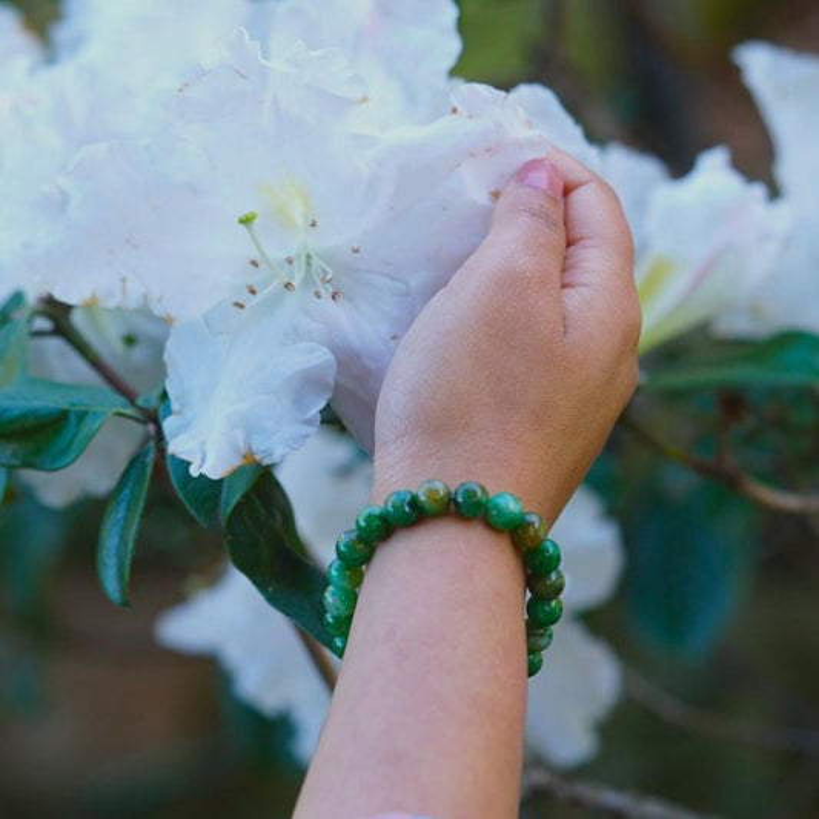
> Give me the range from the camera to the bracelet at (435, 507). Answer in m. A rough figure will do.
0.64 m
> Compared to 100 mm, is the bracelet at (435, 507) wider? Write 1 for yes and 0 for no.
0
